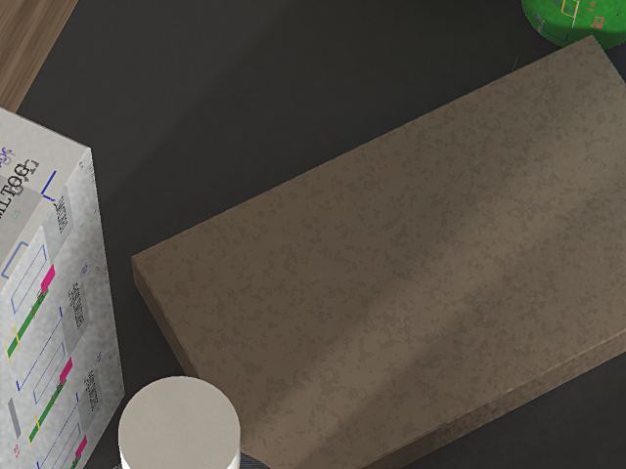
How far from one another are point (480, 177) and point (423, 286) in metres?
0.052

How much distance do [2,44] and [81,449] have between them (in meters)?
0.906

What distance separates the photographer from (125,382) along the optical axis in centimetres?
91.7

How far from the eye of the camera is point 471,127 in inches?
36.81

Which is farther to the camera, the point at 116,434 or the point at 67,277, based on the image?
the point at 116,434

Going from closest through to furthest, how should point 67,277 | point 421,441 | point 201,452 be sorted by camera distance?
point 201,452
point 67,277
point 421,441

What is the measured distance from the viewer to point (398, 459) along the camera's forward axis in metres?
0.893

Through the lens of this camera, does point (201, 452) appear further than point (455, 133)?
No

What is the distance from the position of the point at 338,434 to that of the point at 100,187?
0.486ft

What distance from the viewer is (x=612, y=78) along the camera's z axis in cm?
94.5

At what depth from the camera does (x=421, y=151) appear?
0.930 m

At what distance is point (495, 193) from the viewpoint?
923 millimetres

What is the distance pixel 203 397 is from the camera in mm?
595

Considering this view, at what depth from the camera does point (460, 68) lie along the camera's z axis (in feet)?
3.202

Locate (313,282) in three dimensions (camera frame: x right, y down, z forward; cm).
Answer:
(0.0, 1.8, 90.6)

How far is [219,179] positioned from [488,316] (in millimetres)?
126

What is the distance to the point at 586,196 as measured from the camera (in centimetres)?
92.4

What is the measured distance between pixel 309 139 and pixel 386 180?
0.050 meters

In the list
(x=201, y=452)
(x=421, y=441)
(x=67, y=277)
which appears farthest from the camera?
(x=421, y=441)

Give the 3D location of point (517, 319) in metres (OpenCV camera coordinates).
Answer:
(0.077, 0.032, 0.902)

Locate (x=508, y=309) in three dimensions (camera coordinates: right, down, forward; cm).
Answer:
(7.3, 2.8, 90.4)

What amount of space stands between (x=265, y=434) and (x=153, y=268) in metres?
0.079

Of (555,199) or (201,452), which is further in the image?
(555,199)
